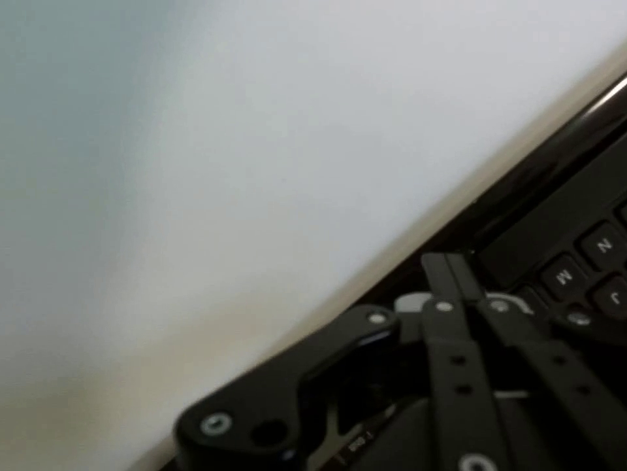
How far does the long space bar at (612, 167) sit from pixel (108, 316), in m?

0.210 metres

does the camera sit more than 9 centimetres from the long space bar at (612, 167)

yes

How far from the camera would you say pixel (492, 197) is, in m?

0.178 metres

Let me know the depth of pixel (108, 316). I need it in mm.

212 millimetres

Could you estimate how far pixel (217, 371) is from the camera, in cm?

21.3 centimetres

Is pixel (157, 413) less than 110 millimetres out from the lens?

no

